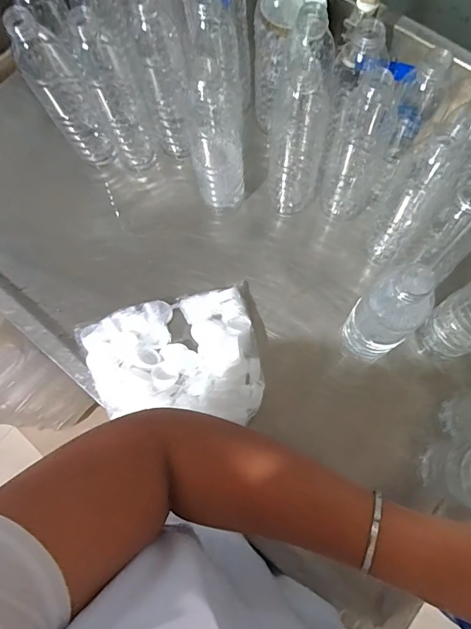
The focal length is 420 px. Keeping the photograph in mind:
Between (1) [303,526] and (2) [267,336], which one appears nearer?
(1) [303,526]

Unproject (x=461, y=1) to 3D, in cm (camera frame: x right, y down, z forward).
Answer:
(30.3, -41.8, 57.0)

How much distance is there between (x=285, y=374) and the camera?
1.763ft

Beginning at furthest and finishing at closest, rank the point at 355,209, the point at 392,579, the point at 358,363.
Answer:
1. the point at 355,209
2. the point at 358,363
3. the point at 392,579

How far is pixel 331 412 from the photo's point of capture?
1.705ft

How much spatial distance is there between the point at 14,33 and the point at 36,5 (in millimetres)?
68

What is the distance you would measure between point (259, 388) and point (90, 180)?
0.392 m

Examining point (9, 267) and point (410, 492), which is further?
point (9, 267)

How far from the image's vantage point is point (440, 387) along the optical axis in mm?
503

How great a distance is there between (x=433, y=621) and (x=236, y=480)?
129.1 centimetres

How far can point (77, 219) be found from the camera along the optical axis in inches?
23.84

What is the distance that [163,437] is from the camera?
0.933 ft

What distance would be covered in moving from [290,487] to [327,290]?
1.074 ft

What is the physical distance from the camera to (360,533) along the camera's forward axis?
0.272m

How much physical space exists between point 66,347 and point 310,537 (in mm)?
404

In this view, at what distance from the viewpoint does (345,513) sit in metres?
0.277

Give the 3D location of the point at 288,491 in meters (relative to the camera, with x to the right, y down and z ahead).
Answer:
(0.036, 0.122, 0.282)

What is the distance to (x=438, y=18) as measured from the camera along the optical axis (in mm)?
595

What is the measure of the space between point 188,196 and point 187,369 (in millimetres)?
319

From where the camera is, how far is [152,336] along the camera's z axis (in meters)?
0.525

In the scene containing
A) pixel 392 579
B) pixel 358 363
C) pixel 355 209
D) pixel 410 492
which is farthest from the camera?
pixel 355 209

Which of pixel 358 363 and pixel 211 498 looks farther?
pixel 358 363

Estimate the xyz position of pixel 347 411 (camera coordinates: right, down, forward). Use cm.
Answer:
(14.0, 12.2, 51.6)
